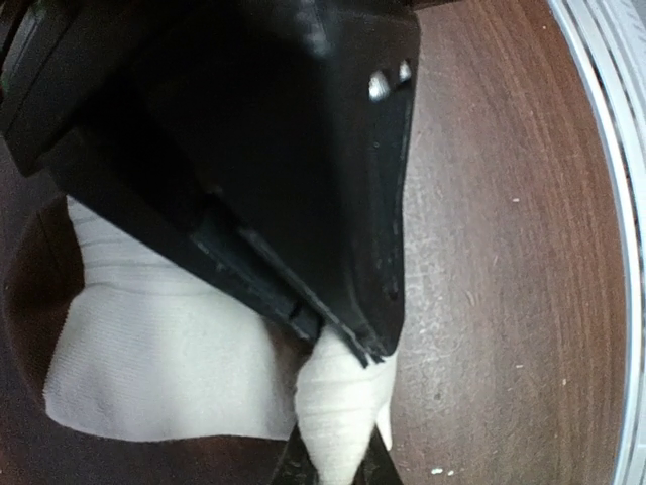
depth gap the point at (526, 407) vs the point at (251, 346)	24 mm
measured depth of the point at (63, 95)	32 mm
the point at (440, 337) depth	109 mm
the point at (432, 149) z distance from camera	111 mm
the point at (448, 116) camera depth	112 mm
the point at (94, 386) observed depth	81 mm
